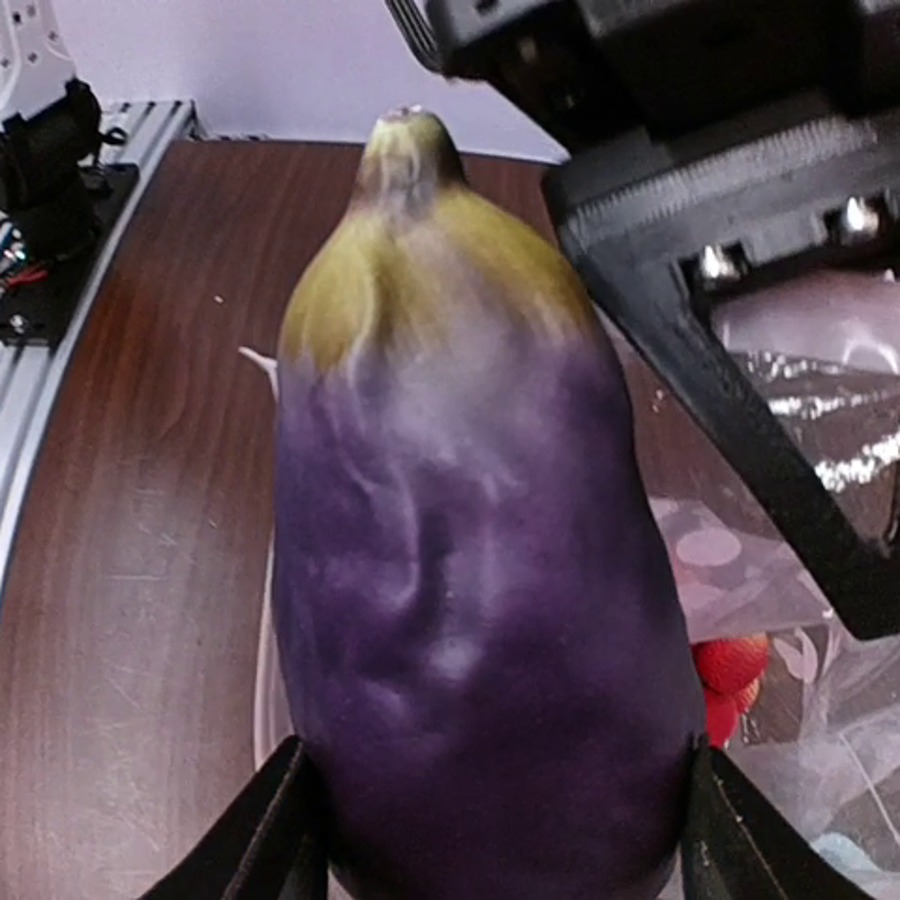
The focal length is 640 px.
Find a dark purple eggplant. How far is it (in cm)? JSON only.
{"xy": [490, 679], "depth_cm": 7.0}
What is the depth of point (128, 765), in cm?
25.7
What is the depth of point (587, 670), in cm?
7.3
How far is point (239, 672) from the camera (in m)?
0.296
